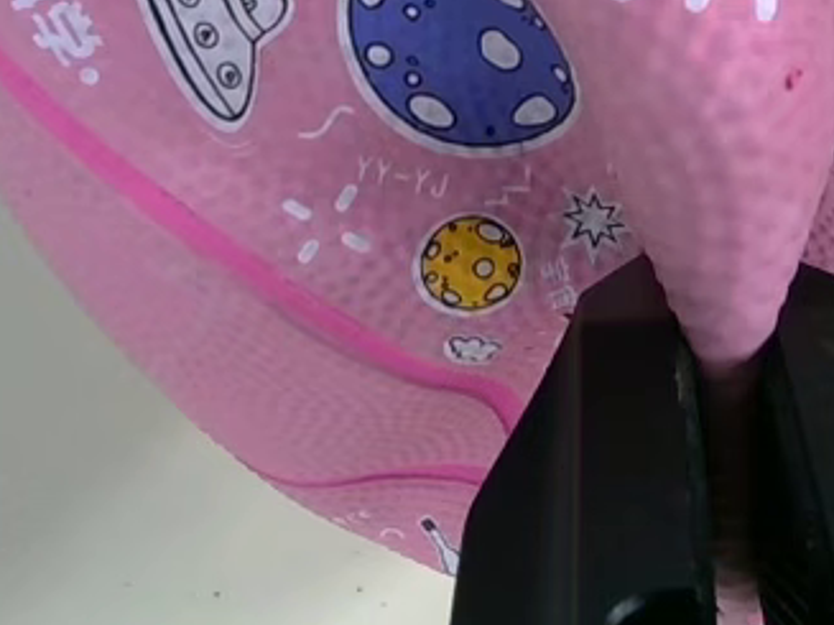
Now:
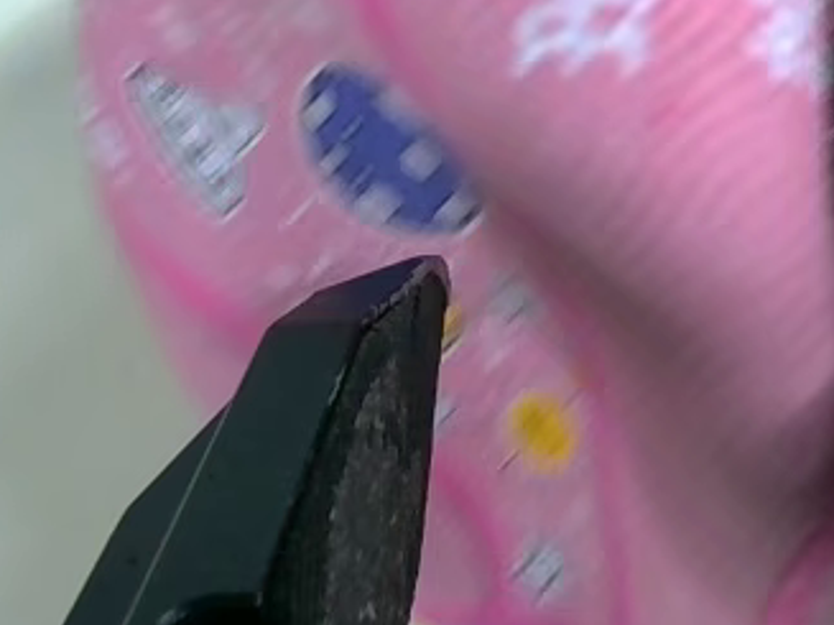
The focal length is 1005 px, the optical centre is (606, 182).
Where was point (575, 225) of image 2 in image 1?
moved
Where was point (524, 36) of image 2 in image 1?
moved
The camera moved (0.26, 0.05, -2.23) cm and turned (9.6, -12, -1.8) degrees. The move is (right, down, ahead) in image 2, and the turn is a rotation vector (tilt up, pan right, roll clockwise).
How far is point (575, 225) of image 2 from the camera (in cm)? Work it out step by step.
In image 1: it moved, so can't triangulate
Depth by eye ≈ 8.1 cm
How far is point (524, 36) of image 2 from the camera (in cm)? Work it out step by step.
In image 1: it moved, so can't triangulate
Depth by eye ≈ 7.8 cm
